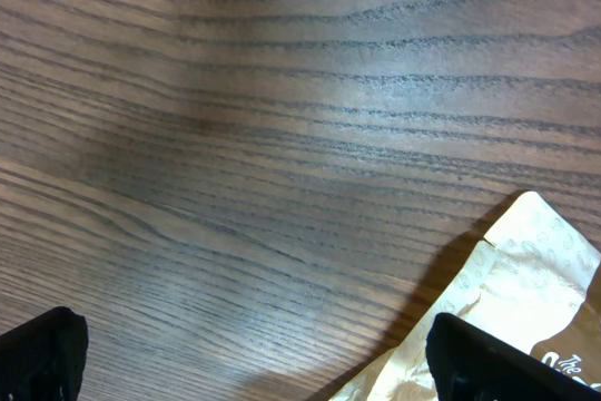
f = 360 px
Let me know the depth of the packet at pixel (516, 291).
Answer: about 0.155 m
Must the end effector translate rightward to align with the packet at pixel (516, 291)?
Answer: yes
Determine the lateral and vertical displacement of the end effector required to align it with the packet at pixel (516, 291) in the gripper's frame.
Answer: right 0.115 m; down 0.031 m
